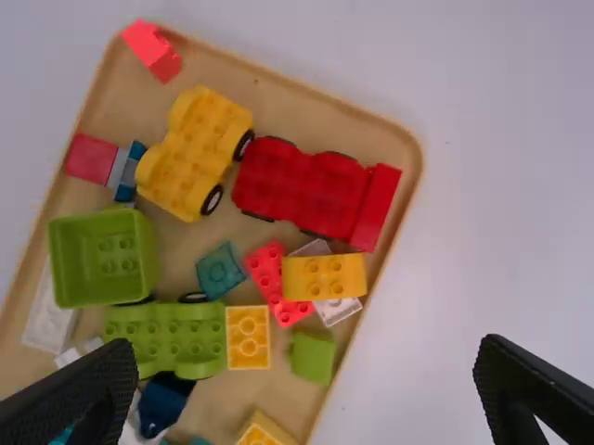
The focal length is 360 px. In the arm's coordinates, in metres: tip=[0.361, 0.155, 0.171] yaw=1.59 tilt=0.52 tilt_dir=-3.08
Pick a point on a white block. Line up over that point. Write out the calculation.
White block: at (50, 324)
Going straight down, the gripper lands at: (312, 288)
Error right in the image ≈ -0.207 m
Error up in the image ≈ -0.031 m
Image right, in the arm's axes = (cos(yaw), sin(yaw)) = (cos(1.59), sin(1.59)) = (-0.019, 1.000)
Image up, in the arm's axes = (-sin(yaw), cos(yaw)) = (-1.000, -0.019)
Move = error right · image right + error up · image up = -0.207 · (-0.019, 1.000) + (-0.031) · (-1.000, -0.019) = (0.035, -0.206) m
Goal = tip + move = (0.361, 0.155) + (0.035, -0.206) = (0.396, -0.051) m
Length of the move = √(0.035² + (-0.206)²) = 0.209 m
Lined up to begin with (within 0.02 m)? 0.209 ≥ 0.02, so no
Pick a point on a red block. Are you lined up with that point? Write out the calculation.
Red block: at (143, 37)
Going straight down, the gripper lands at: (312, 288)
Error right in the image ≈ -0.123 m
Error up in the image ≈ 0.182 m
Image right, in the arm's axes = (cos(yaw), sin(yaw)) = (cos(1.59), sin(1.59)) = (-0.019, 1.000)
Image up, in the arm's axes = (-sin(yaw), cos(yaw)) = (-1.000, -0.019)
Move = error right · image right + error up · image up = -0.123 · (-0.019, 1.000) + 0.182 · (-1.000, -0.019) = (-0.180, -0.126) m
Goal = tip + move = (0.361, 0.155) + (-0.180, -0.126) = (0.181, 0.029) m
Length of the move = √((-0.180)² + (-0.126)²) = 0.220 m
Lined up (within 0.02 m)? 0.220 ≥ 0.02, so no
